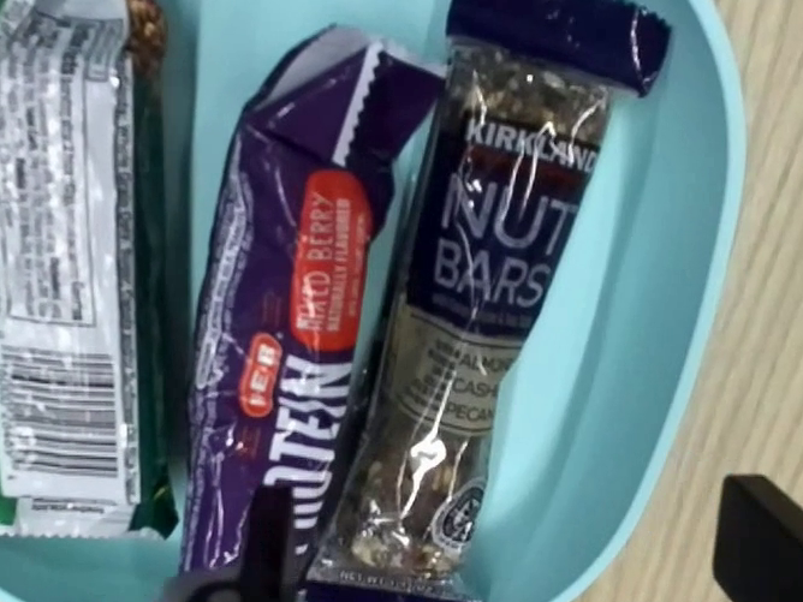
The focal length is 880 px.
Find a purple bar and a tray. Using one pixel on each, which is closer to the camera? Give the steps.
Purple bar: at (277, 314), depth ≈ 17.5 cm
Tray: at (637, 373), depth ≈ 21.0 cm
Comparison: 17.5 < 21.0
Closer to the camera: purple bar
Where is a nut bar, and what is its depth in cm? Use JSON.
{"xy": [469, 302], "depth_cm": 18.8}
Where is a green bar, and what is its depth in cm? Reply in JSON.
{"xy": [60, 264], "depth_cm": 18.0}
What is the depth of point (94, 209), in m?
0.17
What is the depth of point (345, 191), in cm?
16.8
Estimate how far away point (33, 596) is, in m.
0.22
